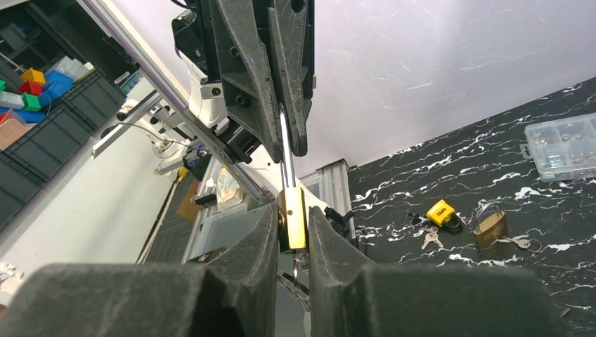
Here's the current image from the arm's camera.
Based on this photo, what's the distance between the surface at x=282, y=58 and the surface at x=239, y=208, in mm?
Approx. 921 millimetres.
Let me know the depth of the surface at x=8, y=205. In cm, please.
Approx. 175.8 centimetres.
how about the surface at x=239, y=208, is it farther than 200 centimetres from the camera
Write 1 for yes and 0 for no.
0
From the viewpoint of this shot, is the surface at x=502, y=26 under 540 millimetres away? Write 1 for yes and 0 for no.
0
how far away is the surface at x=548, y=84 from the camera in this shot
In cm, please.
Approx. 74.1 centimetres.
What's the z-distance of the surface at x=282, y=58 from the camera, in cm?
Approx. 15.1 centimetres.
